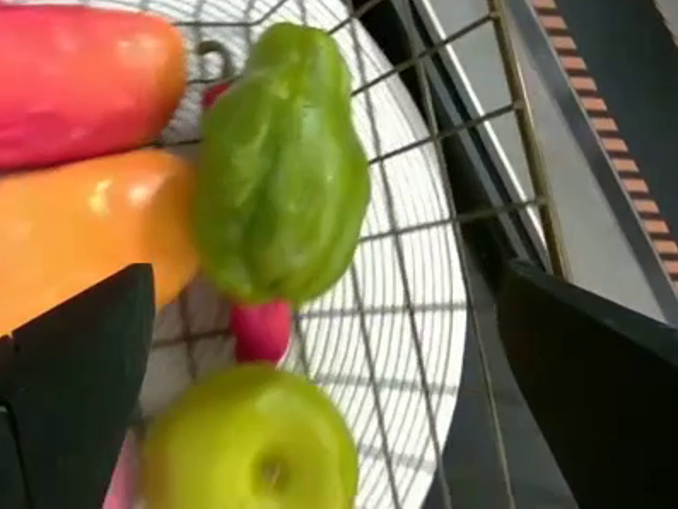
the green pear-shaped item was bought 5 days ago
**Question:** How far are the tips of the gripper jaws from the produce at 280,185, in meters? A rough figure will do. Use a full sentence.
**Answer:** The produce at 280,185 is located 0.06 meters from the end effector's fingertips.

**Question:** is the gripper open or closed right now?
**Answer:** the gripper is open, with its jaws spread wide apart.

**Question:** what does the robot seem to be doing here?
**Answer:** picking or placing toy fruits and veggies

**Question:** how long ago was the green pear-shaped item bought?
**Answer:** 5 days ago

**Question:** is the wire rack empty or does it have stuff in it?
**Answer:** it has stuff in it

